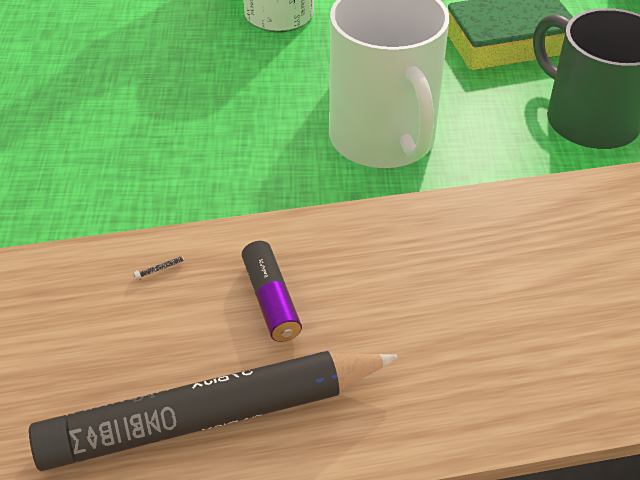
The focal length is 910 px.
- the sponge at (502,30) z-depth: 80 cm
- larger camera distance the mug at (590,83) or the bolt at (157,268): the mug
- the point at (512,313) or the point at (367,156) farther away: the point at (367,156)
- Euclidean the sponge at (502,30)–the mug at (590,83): 13 cm
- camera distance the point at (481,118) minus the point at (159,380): 38 cm
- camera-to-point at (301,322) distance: 41 cm
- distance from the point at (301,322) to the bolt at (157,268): 7 cm
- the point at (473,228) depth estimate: 45 cm
